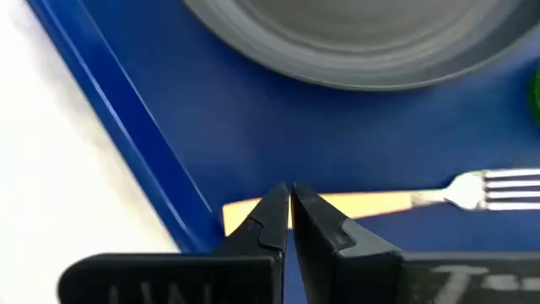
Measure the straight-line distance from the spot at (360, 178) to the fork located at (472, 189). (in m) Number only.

0.069

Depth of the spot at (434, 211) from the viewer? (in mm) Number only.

169

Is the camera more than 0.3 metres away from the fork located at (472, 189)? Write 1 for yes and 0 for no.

0

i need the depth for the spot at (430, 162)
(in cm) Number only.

17.1

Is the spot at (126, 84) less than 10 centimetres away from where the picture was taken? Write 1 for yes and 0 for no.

0

